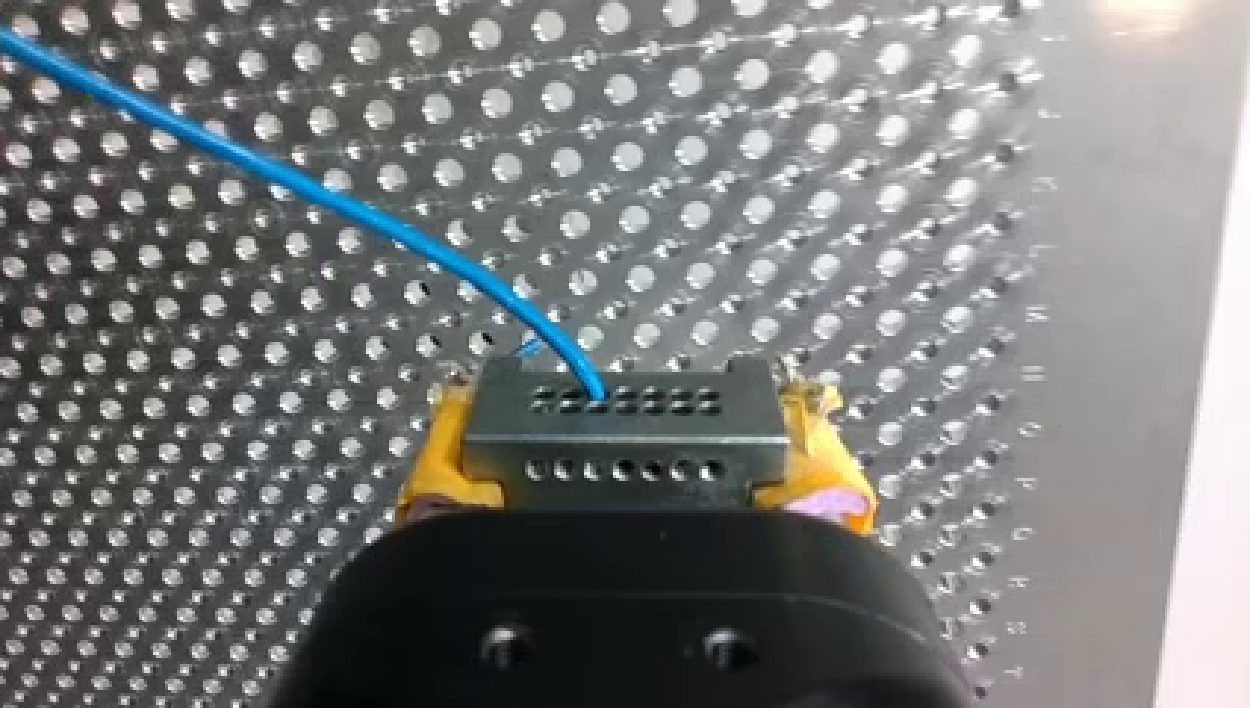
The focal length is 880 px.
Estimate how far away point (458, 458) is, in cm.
12.6
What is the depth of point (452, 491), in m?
0.120
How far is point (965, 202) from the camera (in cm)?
27.0
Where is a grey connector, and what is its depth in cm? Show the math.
Position in the image: (626, 417)
Endpoints: (464, 432), (785, 432)
Size in the image = 785 - 464 = 321 px
True size ≈ 4.4 cm
Distance = focal length × true size / size in the image = 880 × 4.4 / 321 = 12.1 cm
